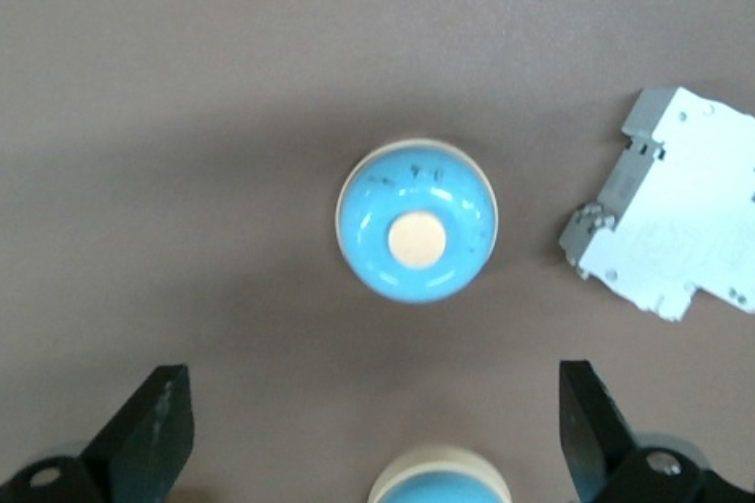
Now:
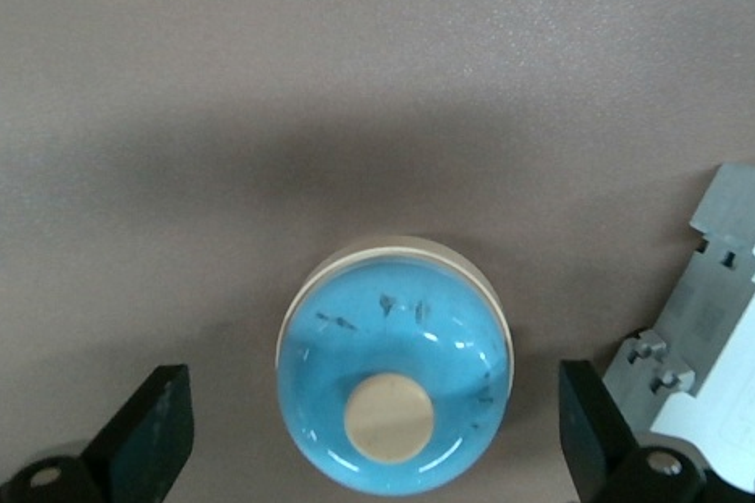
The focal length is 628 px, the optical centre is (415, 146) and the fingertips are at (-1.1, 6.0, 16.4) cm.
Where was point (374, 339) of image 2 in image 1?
[408, 192]
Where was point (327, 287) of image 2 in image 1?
[374, 163]
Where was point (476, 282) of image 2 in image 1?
[472, 165]
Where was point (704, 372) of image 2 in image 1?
[620, 216]
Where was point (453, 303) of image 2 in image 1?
[458, 172]
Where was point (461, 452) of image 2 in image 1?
[463, 266]
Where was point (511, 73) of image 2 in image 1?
[498, 24]
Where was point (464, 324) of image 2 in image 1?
[466, 186]
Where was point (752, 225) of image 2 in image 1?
[653, 121]
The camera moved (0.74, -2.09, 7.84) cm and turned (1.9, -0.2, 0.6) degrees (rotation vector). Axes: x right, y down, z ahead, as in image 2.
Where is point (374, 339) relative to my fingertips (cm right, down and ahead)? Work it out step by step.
Same point in image 1: (408, 192)
Lens distortion: small
With the camera's turn undone = (408, 192) rotated by (-1.9, 0.2, -0.6) degrees = (411, 213)
Disparity in y = 213 − 339 = -126 px
Pixels from centre = 213 − 146 = 67 px
Depth = (focal length × move down − pixels from centre × move ahead) / disparity = (628 × (-2.09) − 67 × 7.84) / (-126) = (-1312.52 − 525.28) / (-126) = -1837.8 / (-126) = 14.6 cm
Right of the camera = (x − centre x) × depth / focal length = (374 − 415) × 14.6 / 628 = -1.0 cm
Down from the camera = (y − centre y) × depth / focal length = (339 − 146) × 14.6 / 628 = 4.5 cm
From the fingertips = (right, down, depth) − fingertips = (-1.0, 4.5, 14.6) − (-1.1, 6.0, 16.4) = (0.1, -1.5, -1.8) cm
Between the fingers? maybe
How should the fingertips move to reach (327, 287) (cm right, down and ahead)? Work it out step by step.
Same point in image 1: (374, 163)
Lens distortion: small
With the camera's turn undone = (374, 163) rotated by (-1.9, 0.2, -0.6) degrees = (376, 184)
Disparity in y = 184 − 287 = -103 px
Pixels from centre = 184 − 146 = 38 px
Depth = (focal length × move down − pixels from centre × move ahead) / disparity = (628 × (-2.09) − 38 × 7.84) / (-103) = (-1312.52 − 297.92) / (-103) = -1610.44 / (-103) = 15.6 cm
Right of the camera = (x − centre x) × depth / focal length = (327 − 415) × 15.6 / 628 = -2.2 cm
Down from the camera = (y − centre y) × depth / focal length = (287 − 146) × 15.6 / 628 = 3.5 cm
From the fingertips = (right, down, depth) − fingertips = (-2.2, 3.5, 15.6) − (-1.1, 6.0, 16.4) = (-1.1, -2.5, -0.8) cm
Between the fingers? no
